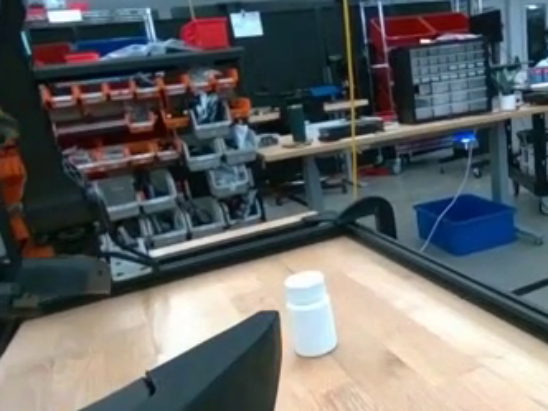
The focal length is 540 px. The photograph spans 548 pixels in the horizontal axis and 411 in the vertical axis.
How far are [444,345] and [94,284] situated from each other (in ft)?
0.947

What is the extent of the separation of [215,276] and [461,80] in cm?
228.8

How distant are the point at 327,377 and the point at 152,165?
197.9 centimetres

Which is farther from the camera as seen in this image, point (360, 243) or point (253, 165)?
point (253, 165)

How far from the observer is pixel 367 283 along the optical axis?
618 mm

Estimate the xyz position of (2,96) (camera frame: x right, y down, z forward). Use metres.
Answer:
(-0.275, -0.111, 0.625)

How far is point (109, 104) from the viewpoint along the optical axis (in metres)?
2.236

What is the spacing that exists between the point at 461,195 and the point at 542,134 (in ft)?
2.117

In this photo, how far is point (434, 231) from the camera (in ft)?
9.520

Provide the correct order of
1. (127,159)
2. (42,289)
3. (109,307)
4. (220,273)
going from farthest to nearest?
(127,159), (220,273), (109,307), (42,289)

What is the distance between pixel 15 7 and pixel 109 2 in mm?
4620

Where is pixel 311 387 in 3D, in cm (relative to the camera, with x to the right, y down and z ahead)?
(3.1, 14.9, 43.3)

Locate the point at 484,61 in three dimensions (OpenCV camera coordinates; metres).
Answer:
(1.082, -0.747, 2.660)

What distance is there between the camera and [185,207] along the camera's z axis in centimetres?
241.3

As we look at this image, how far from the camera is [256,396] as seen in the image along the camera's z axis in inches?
3.55

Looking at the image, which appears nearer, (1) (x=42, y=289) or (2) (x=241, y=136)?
(1) (x=42, y=289)

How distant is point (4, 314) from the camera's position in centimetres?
31.6

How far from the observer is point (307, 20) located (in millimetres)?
4731

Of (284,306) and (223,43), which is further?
(223,43)

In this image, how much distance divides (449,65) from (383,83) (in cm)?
145.7

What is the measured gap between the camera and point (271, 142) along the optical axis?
2.684 meters

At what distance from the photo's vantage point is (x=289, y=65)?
15.548 ft

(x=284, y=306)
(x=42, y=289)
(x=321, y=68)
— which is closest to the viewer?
(x=42, y=289)
